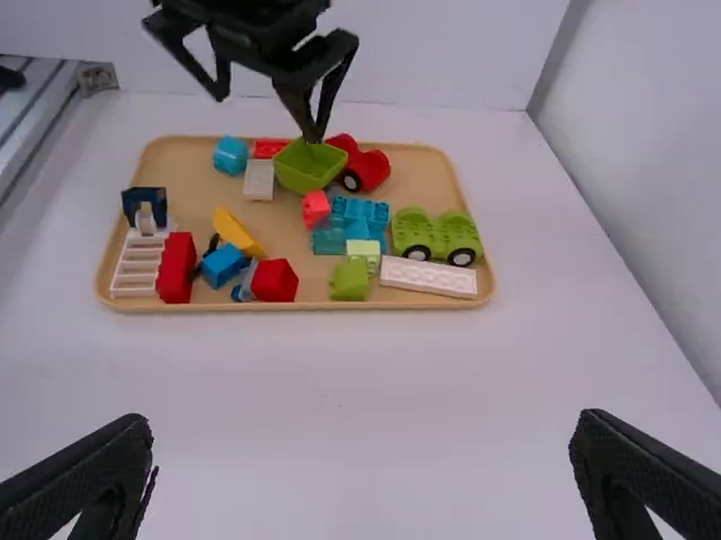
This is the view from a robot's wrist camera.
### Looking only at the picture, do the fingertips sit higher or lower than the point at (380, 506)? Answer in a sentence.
The fingertips are higher in the picture.

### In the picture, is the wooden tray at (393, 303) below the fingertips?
No.

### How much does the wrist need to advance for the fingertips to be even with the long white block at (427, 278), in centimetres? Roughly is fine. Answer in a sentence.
Projected onto the approach axis, the distance from the fingertips to the long white block at (427, 278) comes to 32 cm.

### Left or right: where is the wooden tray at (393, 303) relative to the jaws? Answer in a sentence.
The side of the gripper that the wooden tray at (393, 303) is on is the right.

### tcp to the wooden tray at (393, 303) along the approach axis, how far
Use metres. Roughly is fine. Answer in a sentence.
The along-axis distance from the fingertips to the wooden tray at (393, 303) works out to 0.29 m.

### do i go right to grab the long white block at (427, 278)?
yes

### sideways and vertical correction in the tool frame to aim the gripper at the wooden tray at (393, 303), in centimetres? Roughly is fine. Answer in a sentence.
In the end effector's frame, pointing the fingers straight at the wooden tray at (393, 303) calls for a shift of 3 cm to the right and 13 cm down.

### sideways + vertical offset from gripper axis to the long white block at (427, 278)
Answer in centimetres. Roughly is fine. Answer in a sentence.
Aligning the claw with the long white block at (427, 278) in the end effector's frame takes 6 cm to the right and 12 cm down.

